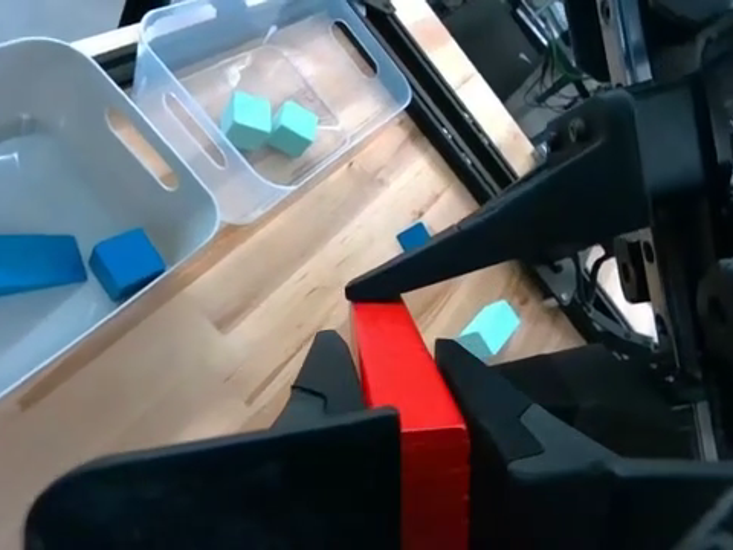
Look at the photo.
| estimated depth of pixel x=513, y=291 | 55.0 cm. |
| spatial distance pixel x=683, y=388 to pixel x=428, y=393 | 10.0 cm. |
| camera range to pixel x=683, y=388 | 13.6 cm. |
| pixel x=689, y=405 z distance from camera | 13.5 cm. |
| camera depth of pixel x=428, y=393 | 7.8 cm. |
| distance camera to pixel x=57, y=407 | 28.4 cm. |
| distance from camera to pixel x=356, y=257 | 44.0 cm. |
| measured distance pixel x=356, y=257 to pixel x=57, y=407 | 24.5 cm. |
